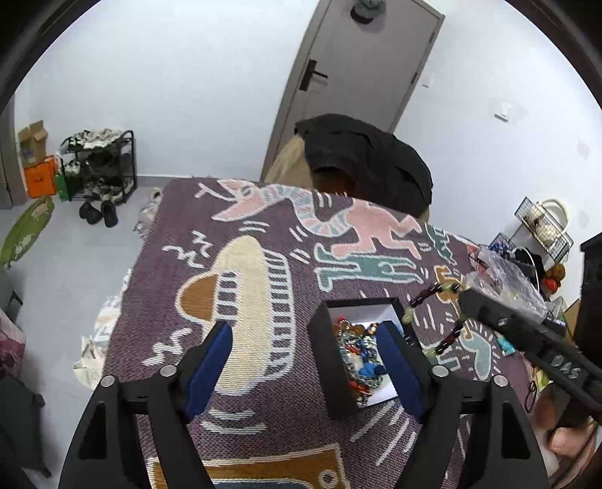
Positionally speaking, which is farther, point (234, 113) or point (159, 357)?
point (234, 113)

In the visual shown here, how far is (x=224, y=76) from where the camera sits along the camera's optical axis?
40.90 inches

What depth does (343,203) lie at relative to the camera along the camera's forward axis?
449 millimetres

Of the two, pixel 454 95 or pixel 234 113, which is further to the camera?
pixel 234 113

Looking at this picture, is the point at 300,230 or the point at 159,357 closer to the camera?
the point at 159,357

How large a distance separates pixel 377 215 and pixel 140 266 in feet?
1.45

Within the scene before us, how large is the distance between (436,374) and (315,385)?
177 mm

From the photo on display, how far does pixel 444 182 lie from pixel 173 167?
181.4cm

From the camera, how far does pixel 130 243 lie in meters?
1.10

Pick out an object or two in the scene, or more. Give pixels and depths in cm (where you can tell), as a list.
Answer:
- shoe rack (98, 165)
- patterned purple cloth (244, 233): 34.6 cm
- black jewelry box (334, 371): 19.8 cm
- black garment (368, 162): 62.2 cm
- bracelet (432, 320)

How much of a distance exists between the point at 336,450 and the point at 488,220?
1.14m

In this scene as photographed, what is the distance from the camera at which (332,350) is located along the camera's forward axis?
20.5 centimetres

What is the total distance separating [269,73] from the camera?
1088mm

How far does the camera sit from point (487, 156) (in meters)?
0.80

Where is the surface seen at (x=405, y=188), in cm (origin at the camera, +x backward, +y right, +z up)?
(-62.9, 30.8, 22.1)

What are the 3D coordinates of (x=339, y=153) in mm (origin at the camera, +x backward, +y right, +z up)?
(-567, 98, 290)

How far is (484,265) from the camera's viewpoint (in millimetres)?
468

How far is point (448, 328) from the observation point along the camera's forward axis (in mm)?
339
